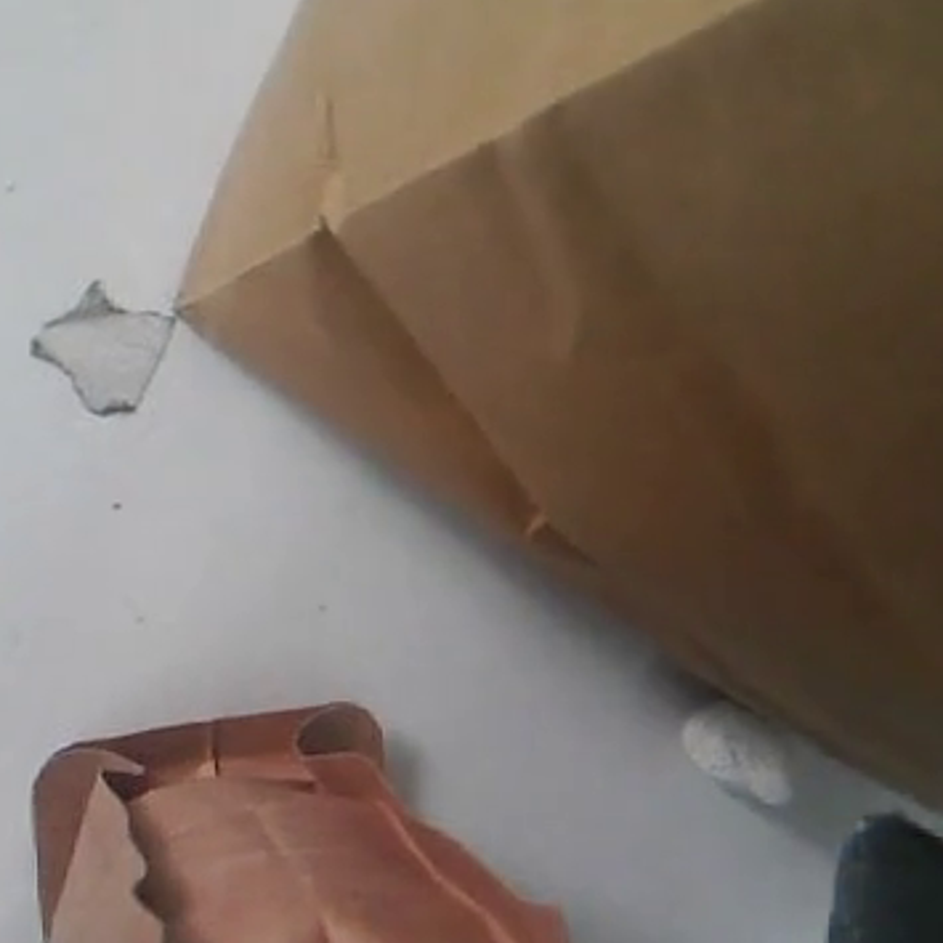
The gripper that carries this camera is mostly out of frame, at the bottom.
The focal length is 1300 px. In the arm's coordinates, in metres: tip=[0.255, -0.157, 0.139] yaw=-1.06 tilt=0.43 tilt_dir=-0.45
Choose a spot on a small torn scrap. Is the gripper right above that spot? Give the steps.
Small torn scrap: at (110, 346)
Where the gripper would land: (84, 668)
Offset right in the image ≈ 0.006 m
Offset up in the image ≈ 0.056 m
Image right, in the arm's axes = (cos(yaw), sin(yaw)) = (cos(-1.06), sin(-1.06)) = (0.489, -0.872)
Image up, in the arm's axes = (-sin(yaw), cos(yaw)) = (0.872, 0.489)
Move = offset right · image right + offset up · image up = 0.006 · (0.489, -0.872) + 0.056 · (0.872, 0.489) = (0.052, 0.022) m
Target = tip + move = (0.255, -0.157) + (0.052, 0.022) = (0.307, -0.135) m
Length of the move = √(0.052² + 0.022²) = 0.056 m
Lined up (within 0.02 m)? 0.056 ≥ 0.02, so no
